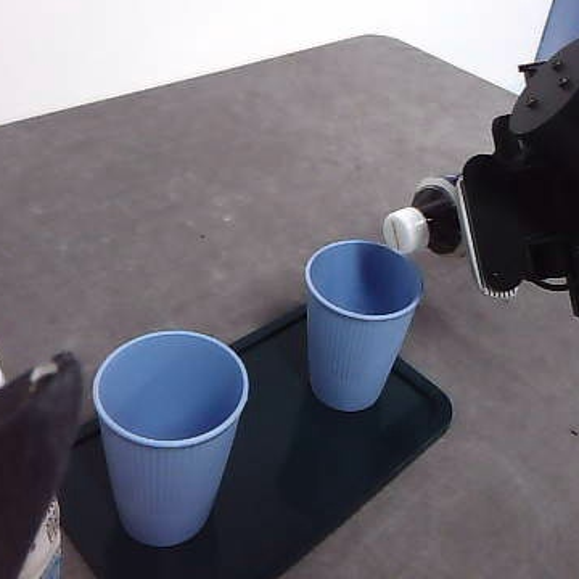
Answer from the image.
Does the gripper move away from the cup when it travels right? Yes.
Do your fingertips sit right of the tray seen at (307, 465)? Yes.
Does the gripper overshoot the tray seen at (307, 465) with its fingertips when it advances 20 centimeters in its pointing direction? No.
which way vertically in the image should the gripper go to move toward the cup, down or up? down
